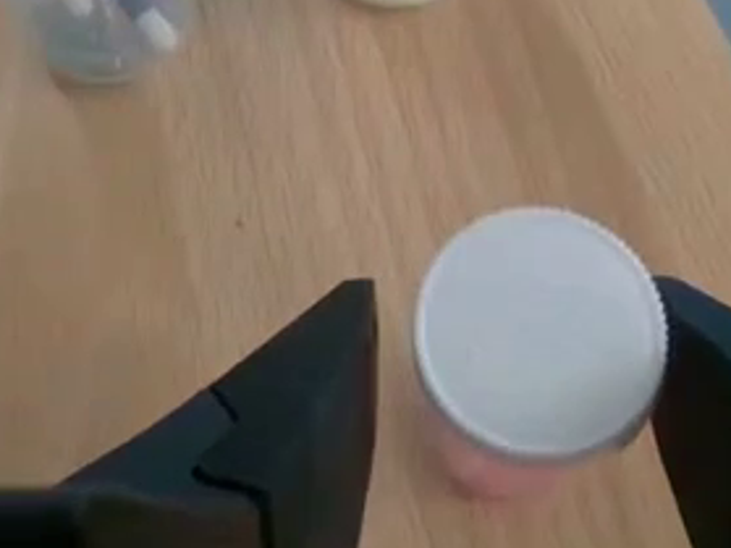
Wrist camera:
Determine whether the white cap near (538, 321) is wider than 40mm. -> Nope.
